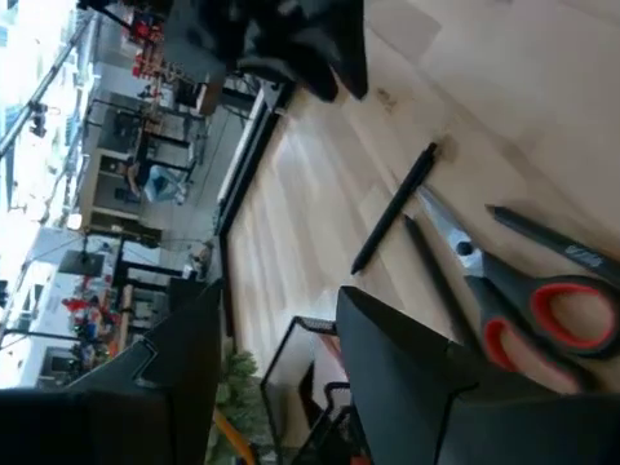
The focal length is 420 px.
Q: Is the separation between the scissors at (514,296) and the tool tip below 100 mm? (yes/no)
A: no
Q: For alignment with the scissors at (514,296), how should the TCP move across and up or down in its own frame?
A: right by 147 mm, down by 62 mm
